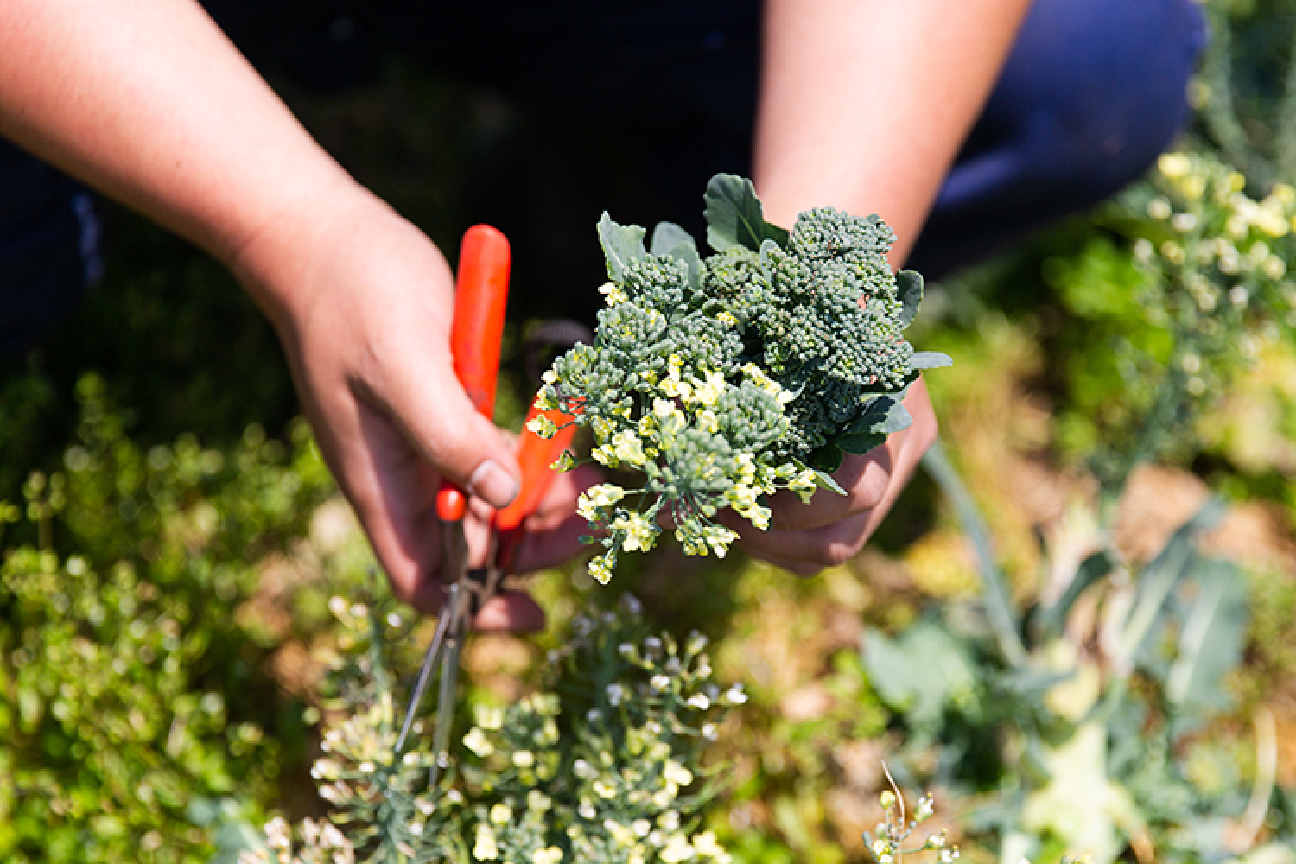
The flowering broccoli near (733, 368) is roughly 0.106 metres across.
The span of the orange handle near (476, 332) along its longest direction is 0.094 metres.
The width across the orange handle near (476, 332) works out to 0.016 metres.
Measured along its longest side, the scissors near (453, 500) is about 0.181 metres.
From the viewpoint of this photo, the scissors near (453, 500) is 0.412 metres away.
